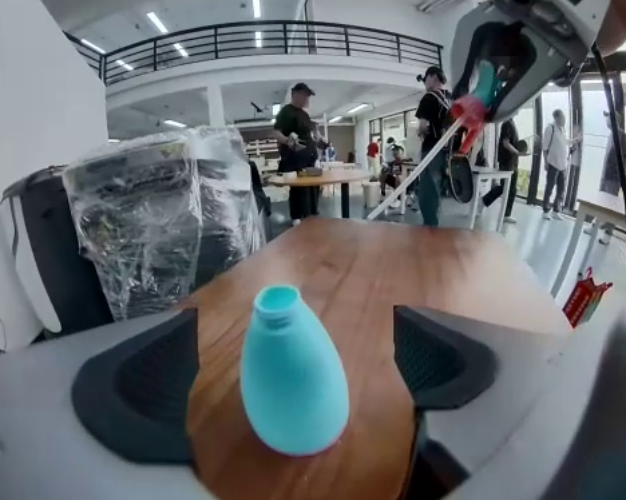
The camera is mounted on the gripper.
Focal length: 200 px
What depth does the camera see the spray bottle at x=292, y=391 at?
Around 10.1 centimetres.
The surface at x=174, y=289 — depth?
Around 41.3 centimetres.
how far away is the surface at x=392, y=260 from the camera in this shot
Around 40.4 centimetres.
